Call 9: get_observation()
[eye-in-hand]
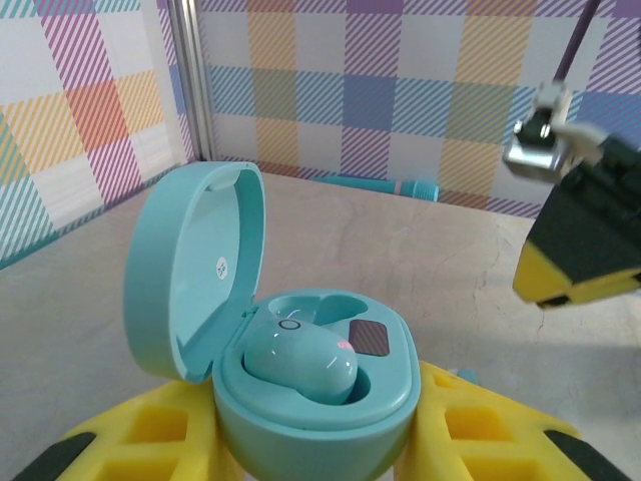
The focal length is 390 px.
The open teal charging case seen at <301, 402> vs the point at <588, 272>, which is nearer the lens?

open teal charging case seen at <301, 402>

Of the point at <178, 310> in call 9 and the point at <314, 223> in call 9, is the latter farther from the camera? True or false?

true

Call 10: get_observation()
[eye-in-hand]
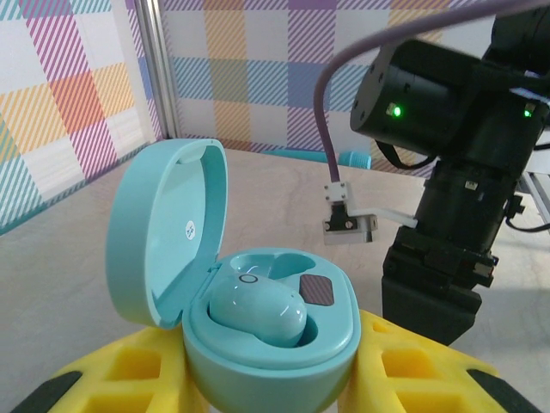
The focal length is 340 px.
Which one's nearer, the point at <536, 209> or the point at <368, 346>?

point at <368, 346>

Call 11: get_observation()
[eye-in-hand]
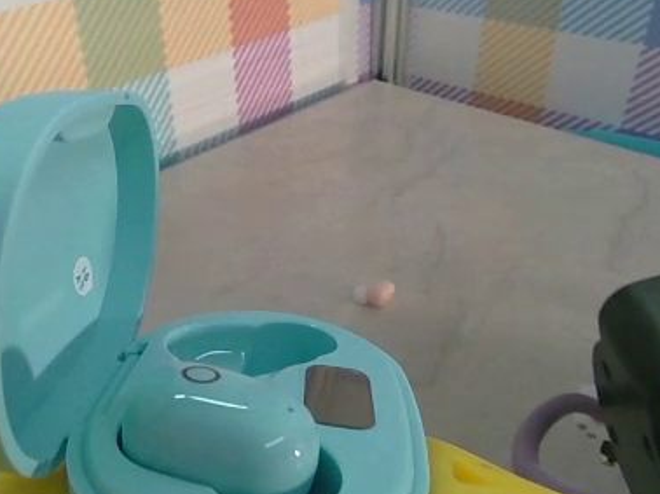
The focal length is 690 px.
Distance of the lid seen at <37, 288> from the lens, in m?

0.082

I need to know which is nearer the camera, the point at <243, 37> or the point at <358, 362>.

point at <358, 362>

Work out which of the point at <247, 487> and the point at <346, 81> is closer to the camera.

point at <247, 487>

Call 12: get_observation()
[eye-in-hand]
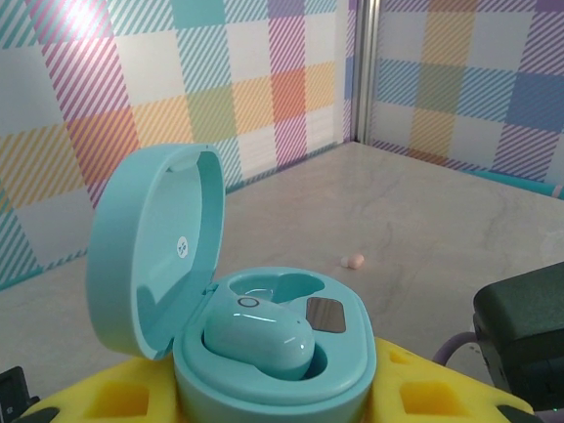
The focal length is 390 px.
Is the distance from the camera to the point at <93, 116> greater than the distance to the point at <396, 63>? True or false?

false

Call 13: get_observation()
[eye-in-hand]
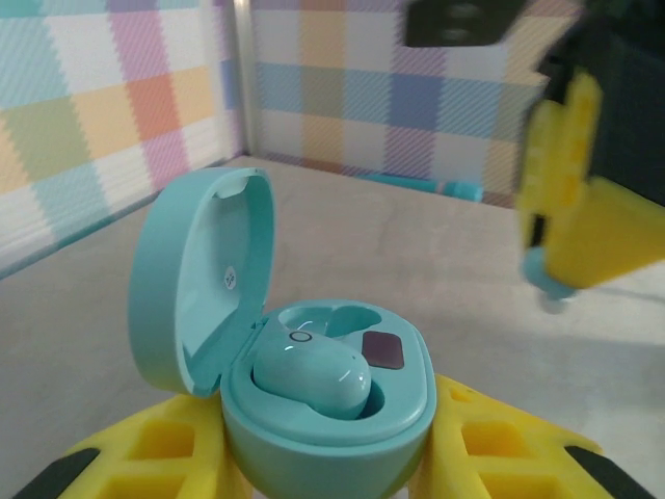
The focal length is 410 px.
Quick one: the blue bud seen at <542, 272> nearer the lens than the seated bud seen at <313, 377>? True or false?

false

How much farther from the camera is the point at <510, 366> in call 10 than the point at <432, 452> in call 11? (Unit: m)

0.211

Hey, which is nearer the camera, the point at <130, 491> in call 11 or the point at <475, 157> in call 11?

point at <130, 491> in call 11

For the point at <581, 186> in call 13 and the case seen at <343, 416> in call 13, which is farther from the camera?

point at <581, 186> in call 13

